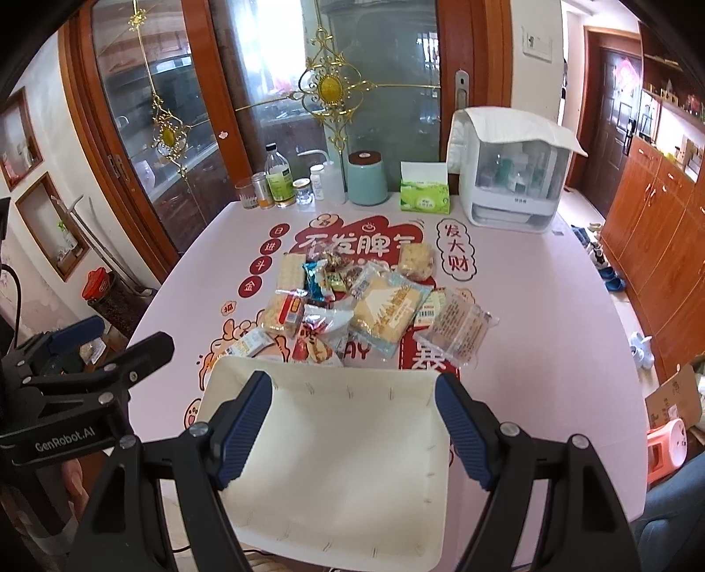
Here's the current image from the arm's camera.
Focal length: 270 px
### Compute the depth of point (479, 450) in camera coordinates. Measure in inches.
2.5 inches.

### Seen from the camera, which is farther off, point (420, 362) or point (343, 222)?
Point (343, 222).

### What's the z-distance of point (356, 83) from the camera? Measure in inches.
20.8 inches.

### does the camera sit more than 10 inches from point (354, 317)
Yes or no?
Yes.

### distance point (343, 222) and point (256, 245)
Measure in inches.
9.0 inches.

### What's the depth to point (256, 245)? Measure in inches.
25.3 inches.

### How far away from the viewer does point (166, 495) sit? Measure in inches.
10.8 inches.

